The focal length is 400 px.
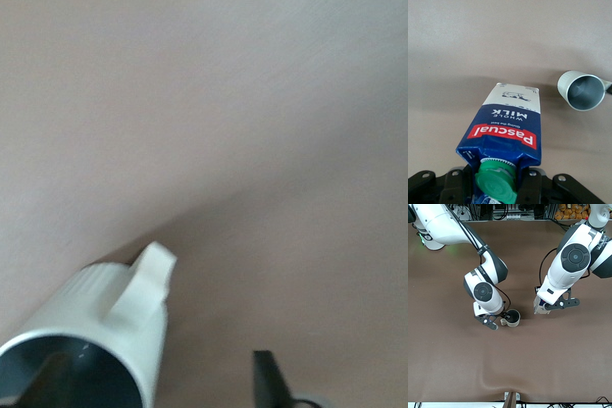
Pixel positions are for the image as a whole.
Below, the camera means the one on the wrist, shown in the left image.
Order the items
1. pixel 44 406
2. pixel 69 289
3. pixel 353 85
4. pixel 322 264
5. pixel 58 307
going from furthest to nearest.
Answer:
pixel 322 264, pixel 353 85, pixel 69 289, pixel 58 307, pixel 44 406

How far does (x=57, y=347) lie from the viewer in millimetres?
199

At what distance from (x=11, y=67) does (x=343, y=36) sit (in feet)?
0.630

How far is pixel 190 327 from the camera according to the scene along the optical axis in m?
0.260

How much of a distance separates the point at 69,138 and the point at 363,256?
0.195 meters

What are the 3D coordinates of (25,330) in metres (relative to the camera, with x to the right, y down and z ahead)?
(-0.075, 0.053, 0.160)

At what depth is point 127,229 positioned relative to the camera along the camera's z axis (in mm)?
249

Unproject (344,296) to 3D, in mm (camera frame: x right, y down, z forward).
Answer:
(90, 59, 252)

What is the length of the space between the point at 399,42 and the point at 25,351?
25.0cm

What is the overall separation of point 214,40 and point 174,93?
0.037 metres

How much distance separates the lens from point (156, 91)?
0.234 m

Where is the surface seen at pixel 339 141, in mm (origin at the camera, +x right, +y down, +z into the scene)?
(79, -37, 235)

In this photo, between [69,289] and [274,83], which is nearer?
[69,289]

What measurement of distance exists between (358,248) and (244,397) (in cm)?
12.7

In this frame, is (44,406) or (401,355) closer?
(44,406)

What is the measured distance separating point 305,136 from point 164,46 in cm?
9.7

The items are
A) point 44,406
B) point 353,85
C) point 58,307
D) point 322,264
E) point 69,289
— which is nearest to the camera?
point 44,406

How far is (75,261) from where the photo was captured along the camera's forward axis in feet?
0.827

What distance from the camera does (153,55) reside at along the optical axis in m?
0.230

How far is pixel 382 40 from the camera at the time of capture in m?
0.224

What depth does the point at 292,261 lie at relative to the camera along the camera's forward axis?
0.818 ft

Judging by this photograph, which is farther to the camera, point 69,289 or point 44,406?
point 69,289

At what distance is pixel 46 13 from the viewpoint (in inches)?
8.97
